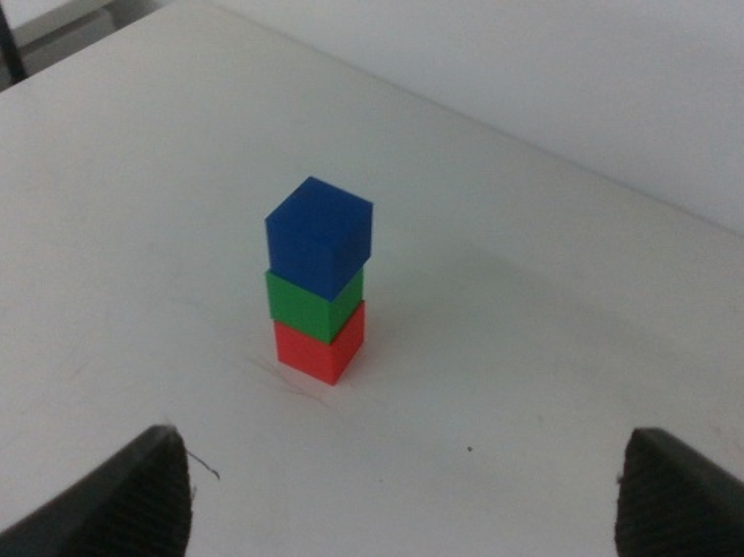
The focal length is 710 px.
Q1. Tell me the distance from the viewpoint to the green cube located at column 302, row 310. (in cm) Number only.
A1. 49.2

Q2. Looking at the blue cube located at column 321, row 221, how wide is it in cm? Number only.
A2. 7.0

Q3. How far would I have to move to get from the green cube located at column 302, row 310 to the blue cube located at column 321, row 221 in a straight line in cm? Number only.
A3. 7.1

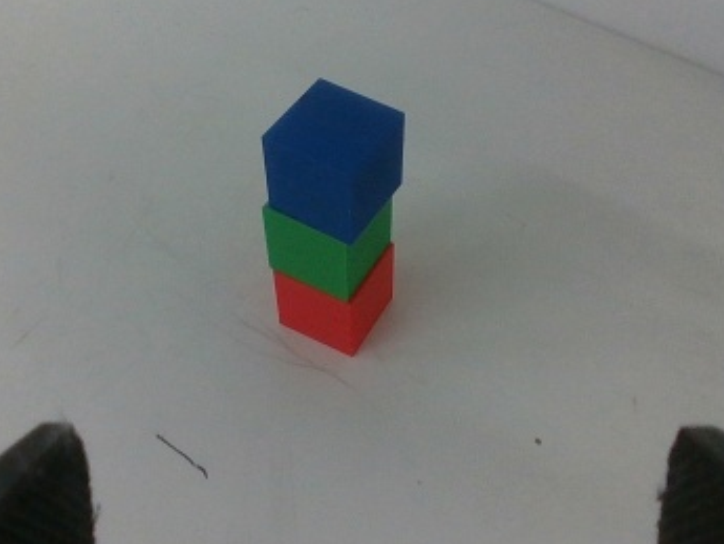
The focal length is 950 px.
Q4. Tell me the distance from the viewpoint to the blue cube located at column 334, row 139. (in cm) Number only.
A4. 45.1

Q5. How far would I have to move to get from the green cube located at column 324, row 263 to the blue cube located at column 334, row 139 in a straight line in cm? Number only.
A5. 7.2

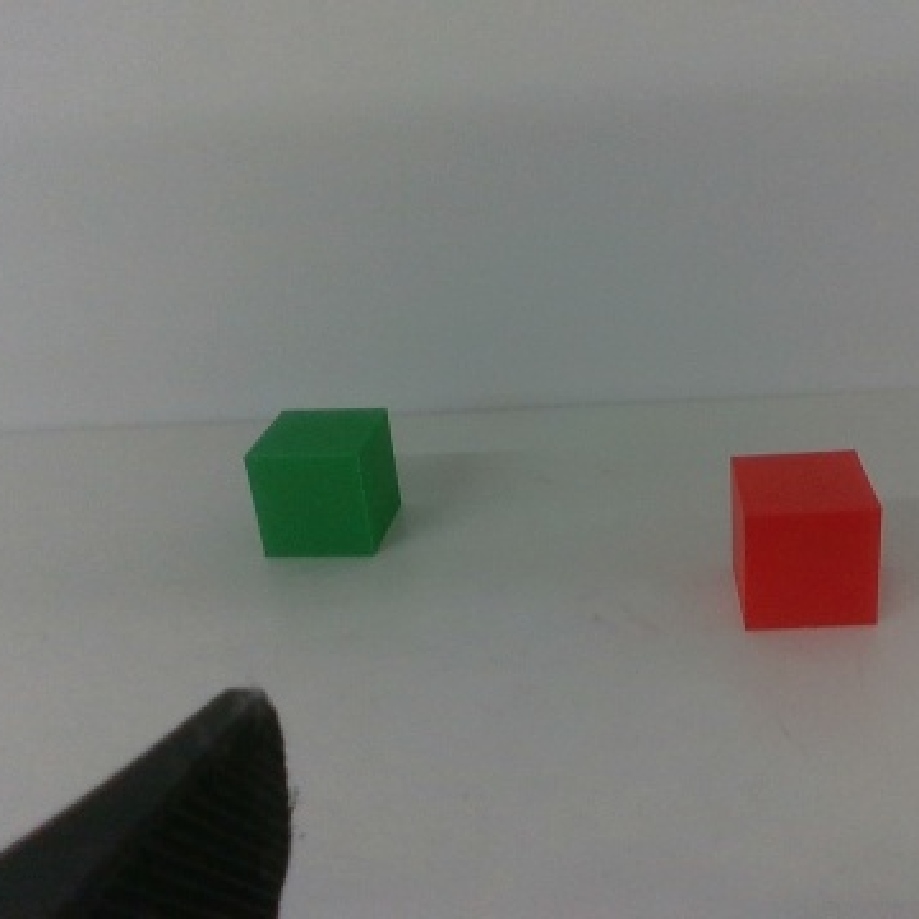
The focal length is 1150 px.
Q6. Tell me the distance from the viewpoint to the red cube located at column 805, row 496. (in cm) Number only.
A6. 42.7

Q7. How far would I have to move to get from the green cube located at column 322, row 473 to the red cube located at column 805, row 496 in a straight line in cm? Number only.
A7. 20.8

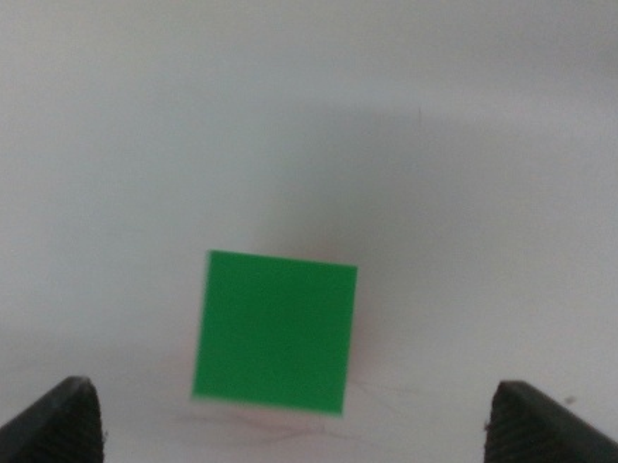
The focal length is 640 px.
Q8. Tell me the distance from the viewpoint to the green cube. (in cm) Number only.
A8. 20.2

